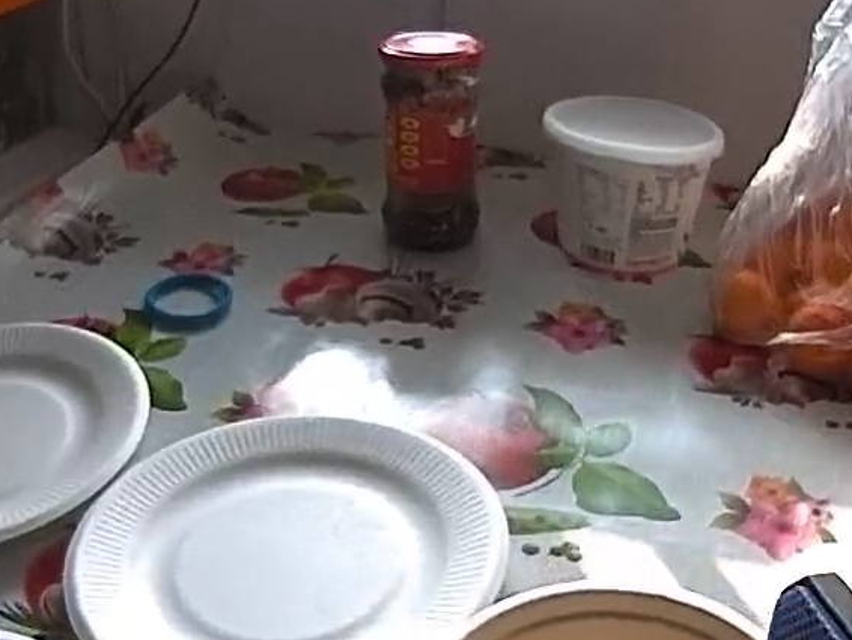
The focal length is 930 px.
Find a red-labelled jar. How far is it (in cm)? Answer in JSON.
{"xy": [423, 70], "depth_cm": 54.9}
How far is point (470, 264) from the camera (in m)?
0.59
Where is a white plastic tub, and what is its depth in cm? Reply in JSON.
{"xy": [632, 166], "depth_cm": 52.9}
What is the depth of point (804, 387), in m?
0.47
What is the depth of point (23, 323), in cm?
54.1
